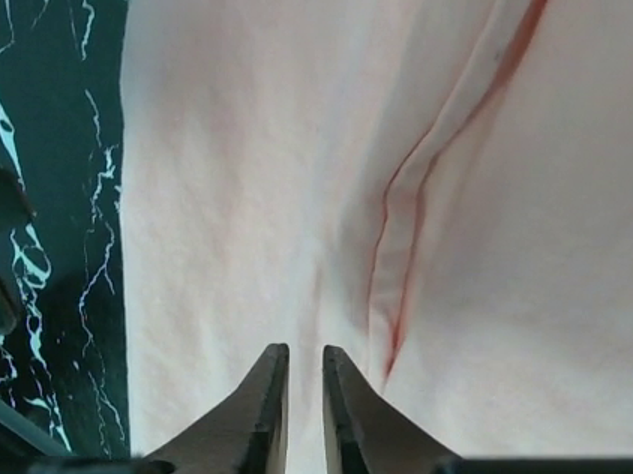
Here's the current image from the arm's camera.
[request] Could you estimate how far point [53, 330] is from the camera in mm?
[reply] approximately 289 millimeters
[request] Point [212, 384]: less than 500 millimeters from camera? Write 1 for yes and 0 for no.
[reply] 1
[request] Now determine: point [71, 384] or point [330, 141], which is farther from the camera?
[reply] point [71, 384]
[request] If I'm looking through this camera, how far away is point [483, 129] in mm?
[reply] approximately 136 millimeters
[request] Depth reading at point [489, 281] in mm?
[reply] approximately 151 millimeters
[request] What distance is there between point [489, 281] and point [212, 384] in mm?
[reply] approximately 118 millimeters
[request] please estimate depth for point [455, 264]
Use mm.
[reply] approximately 154 millimeters
